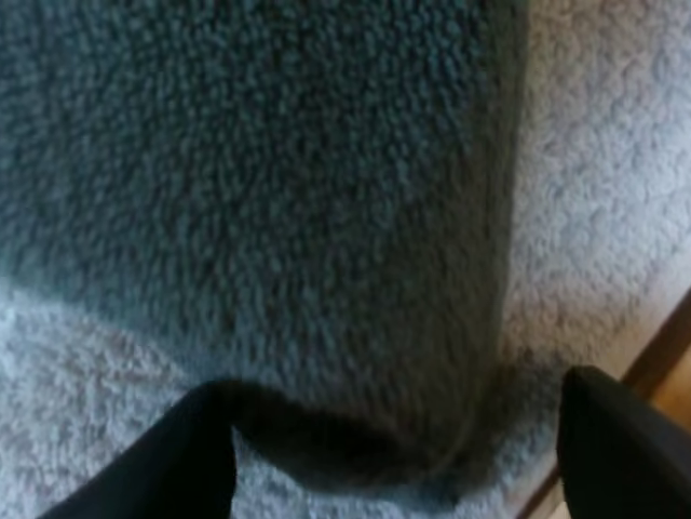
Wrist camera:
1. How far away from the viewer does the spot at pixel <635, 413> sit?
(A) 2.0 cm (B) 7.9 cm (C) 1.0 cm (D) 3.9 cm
(B)
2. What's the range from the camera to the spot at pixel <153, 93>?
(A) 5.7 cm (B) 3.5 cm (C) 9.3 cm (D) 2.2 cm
(C)
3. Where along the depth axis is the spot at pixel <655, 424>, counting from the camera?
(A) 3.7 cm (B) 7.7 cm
(B)
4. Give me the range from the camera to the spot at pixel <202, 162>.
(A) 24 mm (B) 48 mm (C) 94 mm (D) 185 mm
(C)
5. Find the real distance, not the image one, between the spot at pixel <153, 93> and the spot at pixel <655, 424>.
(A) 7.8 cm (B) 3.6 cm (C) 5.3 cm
(A)
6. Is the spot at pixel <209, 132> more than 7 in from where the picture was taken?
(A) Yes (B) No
(B)
